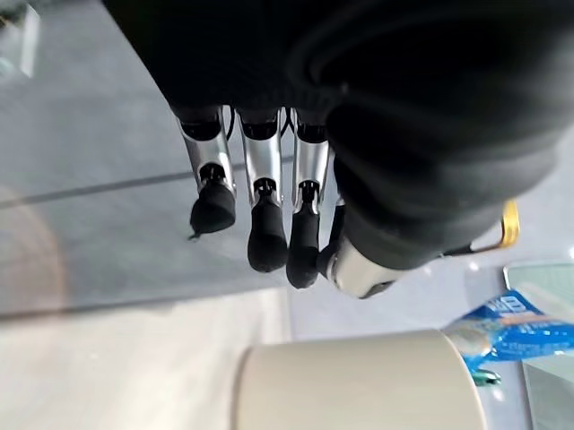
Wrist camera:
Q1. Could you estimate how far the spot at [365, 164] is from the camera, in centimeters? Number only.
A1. 6.0

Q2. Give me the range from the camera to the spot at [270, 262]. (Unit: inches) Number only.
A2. 5.5

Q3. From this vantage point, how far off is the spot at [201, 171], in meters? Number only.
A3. 0.131

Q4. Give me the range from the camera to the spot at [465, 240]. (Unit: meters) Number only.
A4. 0.066

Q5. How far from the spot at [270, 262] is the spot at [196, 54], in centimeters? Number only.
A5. 9.6

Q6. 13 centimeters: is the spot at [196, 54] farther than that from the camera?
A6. No

